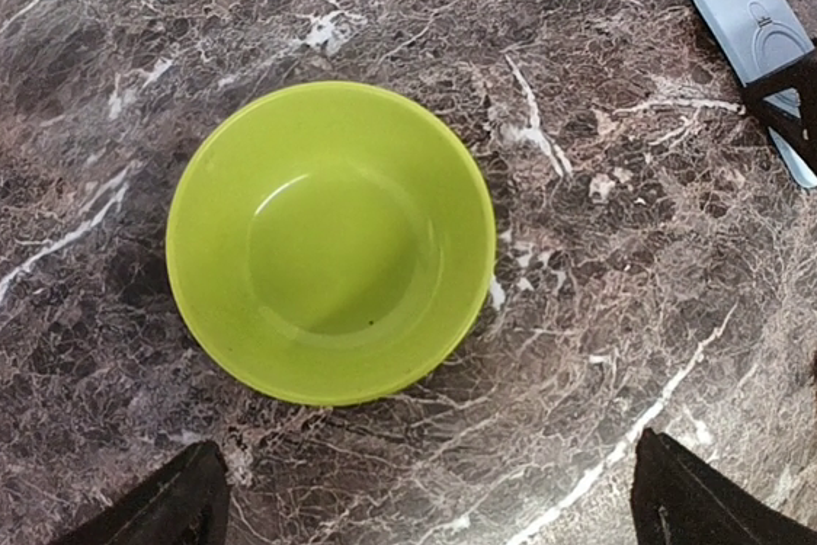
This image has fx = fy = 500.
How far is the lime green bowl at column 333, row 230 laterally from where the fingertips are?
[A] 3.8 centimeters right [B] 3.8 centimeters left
B
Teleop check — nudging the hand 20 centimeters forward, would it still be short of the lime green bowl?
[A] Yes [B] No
B
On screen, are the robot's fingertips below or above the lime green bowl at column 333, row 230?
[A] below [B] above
A
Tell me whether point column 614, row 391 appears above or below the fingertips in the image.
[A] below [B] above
B
